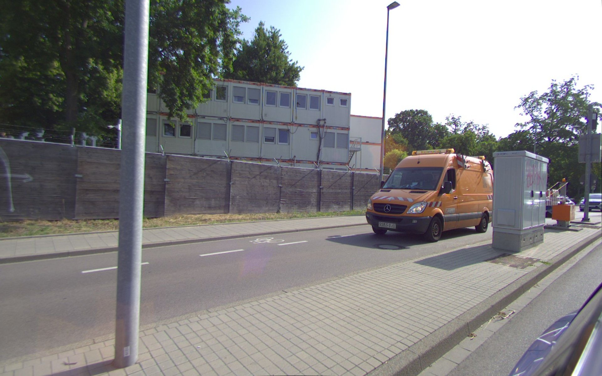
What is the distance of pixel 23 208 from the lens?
26.9ft

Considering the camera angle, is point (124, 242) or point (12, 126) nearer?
point (124, 242)

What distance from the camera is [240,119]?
2354cm

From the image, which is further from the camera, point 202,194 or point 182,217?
point 202,194

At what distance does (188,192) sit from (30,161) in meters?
4.32

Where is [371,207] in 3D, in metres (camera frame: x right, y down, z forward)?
(2.26, 0.68, 9.53)

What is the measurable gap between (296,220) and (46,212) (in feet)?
25.0

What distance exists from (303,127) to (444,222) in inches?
676

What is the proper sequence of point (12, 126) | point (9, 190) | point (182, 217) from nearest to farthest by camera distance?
1. point (9, 190)
2. point (182, 217)
3. point (12, 126)

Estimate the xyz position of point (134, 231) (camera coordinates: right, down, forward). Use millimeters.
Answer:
(-4327, 1196, 8257)

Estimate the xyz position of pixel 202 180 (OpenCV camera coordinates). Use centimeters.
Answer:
(-345, -14, 1136)

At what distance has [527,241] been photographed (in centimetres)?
700

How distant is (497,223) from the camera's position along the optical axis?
7.19 meters

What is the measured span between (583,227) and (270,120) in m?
19.0

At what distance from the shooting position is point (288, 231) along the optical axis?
9812 millimetres

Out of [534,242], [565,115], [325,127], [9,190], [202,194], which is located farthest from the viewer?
[565,115]

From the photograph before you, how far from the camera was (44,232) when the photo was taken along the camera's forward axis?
7400 millimetres

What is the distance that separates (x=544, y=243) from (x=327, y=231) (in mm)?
5627

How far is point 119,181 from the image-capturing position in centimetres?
961

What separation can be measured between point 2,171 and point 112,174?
95.4 inches

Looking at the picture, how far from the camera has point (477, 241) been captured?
7.65m

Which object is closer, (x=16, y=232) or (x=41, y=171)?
(x=16, y=232)

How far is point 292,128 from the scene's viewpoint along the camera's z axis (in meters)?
24.5
